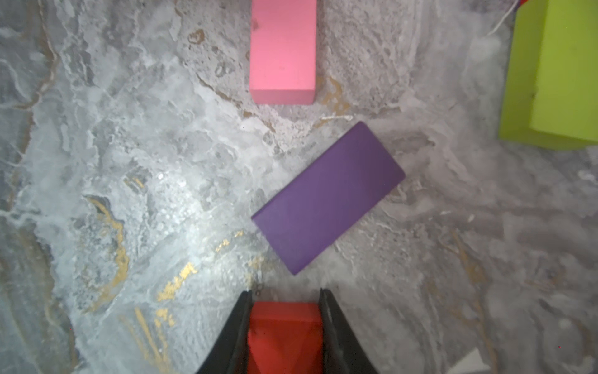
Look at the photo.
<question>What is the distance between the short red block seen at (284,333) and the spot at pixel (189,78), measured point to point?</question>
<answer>About 11.5 centimetres.</answer>
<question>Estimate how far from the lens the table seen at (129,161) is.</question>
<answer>About 10.4 centimetres.</answer>
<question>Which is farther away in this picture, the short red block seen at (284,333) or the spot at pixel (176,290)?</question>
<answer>The spot at pixel (176,290).</answer>
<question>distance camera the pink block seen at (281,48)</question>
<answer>About 8.9 centimetres.</answer>
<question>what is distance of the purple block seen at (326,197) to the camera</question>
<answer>About 8.5 centimetres.</answer>
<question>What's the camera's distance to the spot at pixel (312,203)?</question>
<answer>About 8.5 centimetres.</answer>
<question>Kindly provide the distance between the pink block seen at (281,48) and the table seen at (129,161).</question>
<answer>About 8.9 centimetres.</answer>
